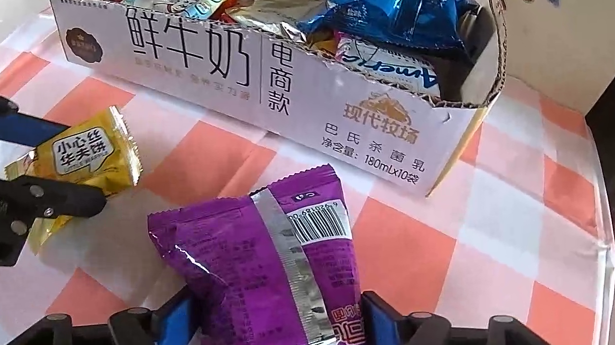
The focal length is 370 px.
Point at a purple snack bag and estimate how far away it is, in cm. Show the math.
Location: (260, 247)
Edge pixels: (200, 315), (357, 270)
Apparent span = sqrt((357 - 200)^2 + (315 - 270)^2) = 163 px
Real span: about 5.6 cm
Distance = focal length * real span / apparent span = 370 * 5.6 / 163 = 12.7 cm
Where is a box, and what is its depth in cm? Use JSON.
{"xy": [240, 67], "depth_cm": 17.7}
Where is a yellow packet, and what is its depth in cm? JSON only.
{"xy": [85, 155], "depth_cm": 18.6}
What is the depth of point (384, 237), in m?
0.184
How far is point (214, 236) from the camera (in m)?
0.134
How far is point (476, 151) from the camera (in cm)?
21.8
